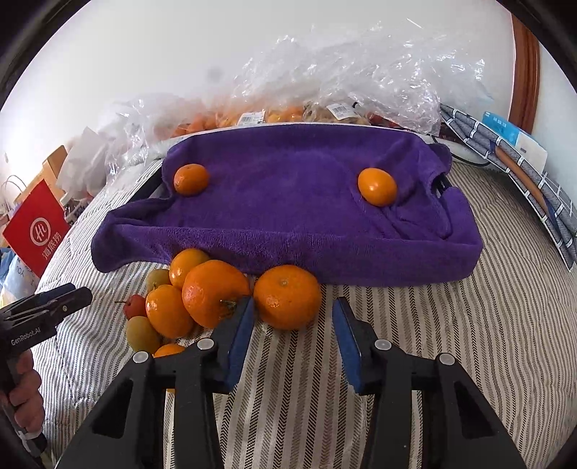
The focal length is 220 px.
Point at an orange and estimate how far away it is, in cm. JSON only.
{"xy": [287, 292], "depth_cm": 11.7}
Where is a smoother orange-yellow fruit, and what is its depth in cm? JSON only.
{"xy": [377, 186], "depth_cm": 17.2}
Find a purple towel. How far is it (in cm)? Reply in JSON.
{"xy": [281, 199], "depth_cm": 20.9}
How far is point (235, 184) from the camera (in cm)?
23.5
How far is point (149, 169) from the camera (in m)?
0.326
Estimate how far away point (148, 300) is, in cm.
11.8
